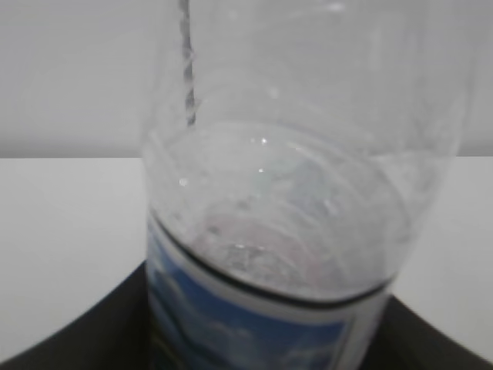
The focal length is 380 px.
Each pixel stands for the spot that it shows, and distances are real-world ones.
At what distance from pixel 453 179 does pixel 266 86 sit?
191 millimetres

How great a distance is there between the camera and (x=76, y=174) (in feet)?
1.10

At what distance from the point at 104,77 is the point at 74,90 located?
0.105 ft

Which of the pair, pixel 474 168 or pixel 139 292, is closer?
pixel 139 292

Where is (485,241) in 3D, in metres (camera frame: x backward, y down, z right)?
(-0.279, 0.051, 0.175)

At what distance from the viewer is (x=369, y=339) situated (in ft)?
0.29

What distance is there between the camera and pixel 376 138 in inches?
15.91

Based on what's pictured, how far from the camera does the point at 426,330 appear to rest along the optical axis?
3.14 inches

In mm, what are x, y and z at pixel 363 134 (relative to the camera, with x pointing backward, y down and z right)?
(-400, -40, 123)

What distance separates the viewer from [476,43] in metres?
0.34

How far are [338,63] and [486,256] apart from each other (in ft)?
0.66

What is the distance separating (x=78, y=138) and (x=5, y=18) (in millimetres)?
116

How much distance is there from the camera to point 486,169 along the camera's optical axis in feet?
1.18

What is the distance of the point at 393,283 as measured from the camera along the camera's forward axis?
0.807 feet

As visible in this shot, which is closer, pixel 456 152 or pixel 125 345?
pixel 125 345

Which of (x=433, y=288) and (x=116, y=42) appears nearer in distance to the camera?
(x=433, y=288)

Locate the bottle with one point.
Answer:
(285, 193)

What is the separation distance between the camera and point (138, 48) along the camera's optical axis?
321 mm
